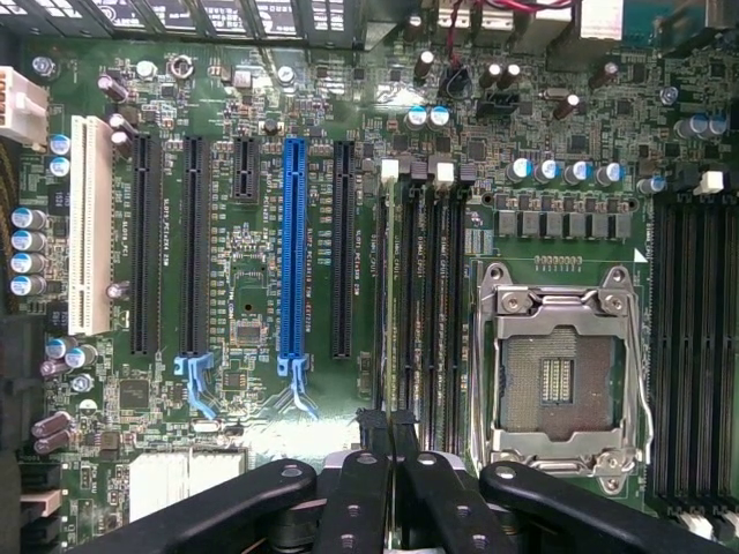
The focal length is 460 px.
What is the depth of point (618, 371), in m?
0.202
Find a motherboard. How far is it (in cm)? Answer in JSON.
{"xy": [275, 242], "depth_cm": 19.5}
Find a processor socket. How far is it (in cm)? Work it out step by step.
Pixel: (558, 395)
Edges: (471, 375), (643, 381)
Apparent size = sqrt((643 - 471)^2 + (381 - 375)^2) = 172 px
Actual size: about 7.7 cm
Depth = focal length * actual size / apparent size = 460 * 7.7 / 172 = 20.6 cm
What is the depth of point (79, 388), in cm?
18.9
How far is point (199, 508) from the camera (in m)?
0.085
